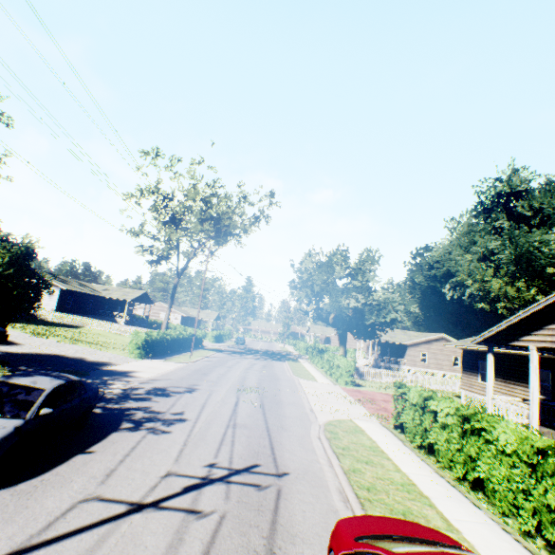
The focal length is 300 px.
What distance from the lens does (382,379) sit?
3066 centimetres

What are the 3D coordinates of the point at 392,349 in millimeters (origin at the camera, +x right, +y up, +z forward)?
(19938, -12664, 52282)

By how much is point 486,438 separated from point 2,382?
12.6 meters

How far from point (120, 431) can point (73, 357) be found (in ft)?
44.9

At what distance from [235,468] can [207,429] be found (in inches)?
117

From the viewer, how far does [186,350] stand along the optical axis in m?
35.4

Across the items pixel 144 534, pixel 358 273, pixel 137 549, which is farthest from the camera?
pixel 358 273

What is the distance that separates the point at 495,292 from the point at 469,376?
96.6 feet

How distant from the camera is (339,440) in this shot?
428 inches

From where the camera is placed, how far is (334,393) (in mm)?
20678

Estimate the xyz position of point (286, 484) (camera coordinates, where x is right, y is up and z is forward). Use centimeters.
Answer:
(22, -516, 745)

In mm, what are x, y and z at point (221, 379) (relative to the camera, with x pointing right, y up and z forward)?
(-3734, -6917, 20229)

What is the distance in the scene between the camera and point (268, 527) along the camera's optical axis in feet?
18.8

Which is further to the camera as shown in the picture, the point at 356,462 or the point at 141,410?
the point at 141,410

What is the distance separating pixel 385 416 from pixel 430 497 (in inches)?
357

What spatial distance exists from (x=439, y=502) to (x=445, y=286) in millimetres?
55077

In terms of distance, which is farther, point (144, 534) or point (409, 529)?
point (144, 534)

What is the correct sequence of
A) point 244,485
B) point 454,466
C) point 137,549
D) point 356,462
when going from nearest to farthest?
point 137,549, point 244,485, point 356,462, point 454,466

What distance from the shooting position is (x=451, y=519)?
21.8ft

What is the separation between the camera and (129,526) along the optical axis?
17.3 ft

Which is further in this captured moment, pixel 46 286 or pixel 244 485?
pixel 46 286

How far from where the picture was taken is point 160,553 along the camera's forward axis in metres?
4.73

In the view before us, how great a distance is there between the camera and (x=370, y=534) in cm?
414
